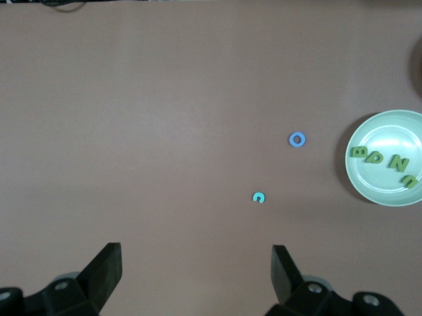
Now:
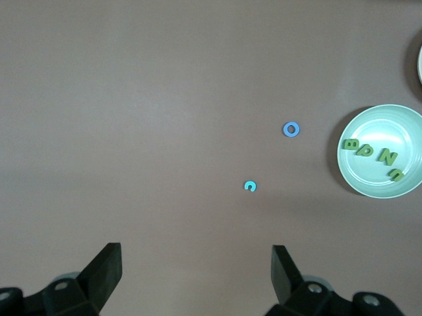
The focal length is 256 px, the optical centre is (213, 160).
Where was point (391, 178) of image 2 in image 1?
[405, 185]
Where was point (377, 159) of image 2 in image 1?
[388, 166]
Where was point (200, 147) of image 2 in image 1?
[208, 161]
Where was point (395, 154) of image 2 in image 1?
[406, 160]
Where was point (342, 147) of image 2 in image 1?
[350, 155]
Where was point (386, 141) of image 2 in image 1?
[396, 147]
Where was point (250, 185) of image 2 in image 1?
[258, 197]
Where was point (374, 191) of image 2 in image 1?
[386, 199]
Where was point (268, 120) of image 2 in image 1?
[273, 132]
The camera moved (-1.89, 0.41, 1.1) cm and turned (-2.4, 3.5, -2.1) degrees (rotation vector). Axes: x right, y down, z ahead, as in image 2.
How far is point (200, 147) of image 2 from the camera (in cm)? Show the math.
Same point in image 1: (208, 161)
Lens distortion: small
Corrected for the turn = (208, 161) rotated by (2.4, -3.5, 2.1) degrees = (192, 150)
Shift in x = 192 - 200 = -8 px, too small to triangulate
Depth: about 58.1 cm
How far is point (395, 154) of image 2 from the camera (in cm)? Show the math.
Same point in image 1: (406, 160)
Lens distortion: small
Corrected for the turn = (406, 160) rotated by (2.4, -3.5, 2.1) degrees = (383, 156)
Shift in x = 383 - 395 = -12 px
Pixels from centre = 383 - 213 = 170 px
Depth = (focal length * move right - pixels from centre * move ahead) / shift = (256 * (-1.89) - 170 * 1.1) / (-12) = (-483.84 - 187) / (-12) = -670.84 / (-12) = 55.9 cm
